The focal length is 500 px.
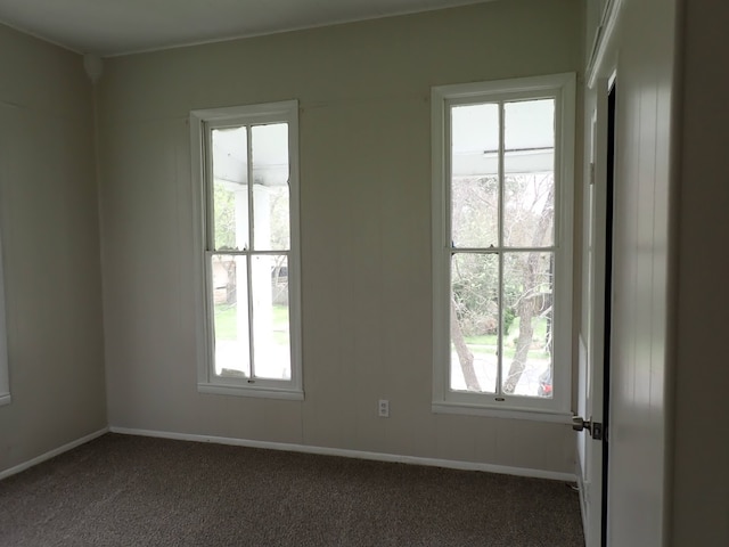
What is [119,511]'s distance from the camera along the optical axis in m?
2.71

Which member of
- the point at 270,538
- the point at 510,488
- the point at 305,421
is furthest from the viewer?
the point at 305,421

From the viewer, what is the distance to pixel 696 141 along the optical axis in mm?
683

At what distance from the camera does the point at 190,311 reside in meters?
3.62

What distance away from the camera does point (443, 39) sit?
3043 millimetres

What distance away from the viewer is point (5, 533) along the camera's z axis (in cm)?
250

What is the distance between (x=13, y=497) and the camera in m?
2.87

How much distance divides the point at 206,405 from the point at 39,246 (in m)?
1.57

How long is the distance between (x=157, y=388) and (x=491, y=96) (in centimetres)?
312

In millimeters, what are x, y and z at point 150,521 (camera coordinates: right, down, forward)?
(-1116, 1294, 2602)

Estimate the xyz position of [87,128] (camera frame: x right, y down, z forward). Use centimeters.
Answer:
(-205, -108, 369)

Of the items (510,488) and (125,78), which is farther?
(125,78)

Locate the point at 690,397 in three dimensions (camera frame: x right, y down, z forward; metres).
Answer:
(0.46, 0.17, 0.70)

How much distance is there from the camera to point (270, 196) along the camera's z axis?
3.46 meters

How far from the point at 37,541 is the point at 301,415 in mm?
1578

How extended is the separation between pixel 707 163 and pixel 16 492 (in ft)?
12.0

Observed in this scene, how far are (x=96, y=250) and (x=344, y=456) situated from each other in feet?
7.86

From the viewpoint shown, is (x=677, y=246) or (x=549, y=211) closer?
(x=677, y=246)

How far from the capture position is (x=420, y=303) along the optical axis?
10.4 feet

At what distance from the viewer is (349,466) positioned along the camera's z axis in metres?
3.20

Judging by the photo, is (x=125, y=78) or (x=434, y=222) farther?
(x=125, y=78)

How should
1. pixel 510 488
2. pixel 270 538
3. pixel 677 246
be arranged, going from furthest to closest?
pixel 510 488, pixel 270 538, pixel 677 246

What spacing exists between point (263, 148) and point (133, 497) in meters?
2.32
